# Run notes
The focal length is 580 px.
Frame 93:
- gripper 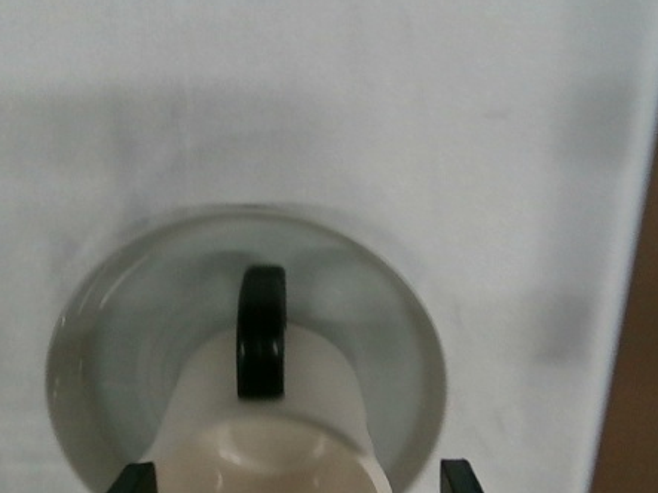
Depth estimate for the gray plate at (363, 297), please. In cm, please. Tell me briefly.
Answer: I'd say 25.9 centimeters.
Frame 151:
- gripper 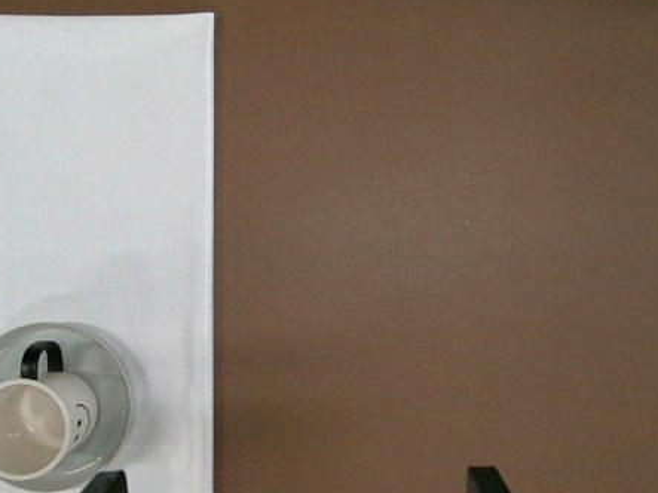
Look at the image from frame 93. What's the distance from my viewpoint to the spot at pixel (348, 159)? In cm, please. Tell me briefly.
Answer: 24.9 centimeters.
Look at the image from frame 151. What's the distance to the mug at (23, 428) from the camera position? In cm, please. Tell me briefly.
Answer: Looks like 61.1 centimeters.
